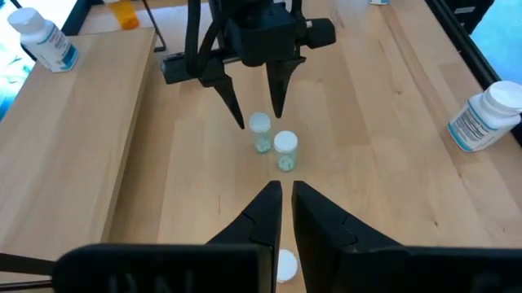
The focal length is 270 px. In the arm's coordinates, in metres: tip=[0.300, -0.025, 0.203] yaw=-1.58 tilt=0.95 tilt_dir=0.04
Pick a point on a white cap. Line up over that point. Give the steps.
White cap: pixel (285, 141)
Spot straight below the gripper: (287, 266)
Gap right in the picture: about 0.006 m
Gap up in the picture: about 0.132 m
Picture right, in the arm's axes = (cos(yaw), sin(yaw)) = (cos(-1.58), sin(-1.58)) = (-0.009, -1.000)
Picture up, in the arm's axes = (-sin(yaw), cos(yaw)) = (1.000, -0.009)
Move = gap right * picture right + gap up * picture up = 0.006 * (-0.009, -1.000) + 0.132 * (1.000, -0.009) = (0.132, -0.007) m
Target = tip + move = (0.300, -0.025) + (0.132, -0.007) = (0.432, -0.032) m
Distance to move = sqrt(0.132^2 + (-0.007)^2) = 0.132 m
Lined up before moving (within 0.02 m)? 0.132 >= 0.02, so no
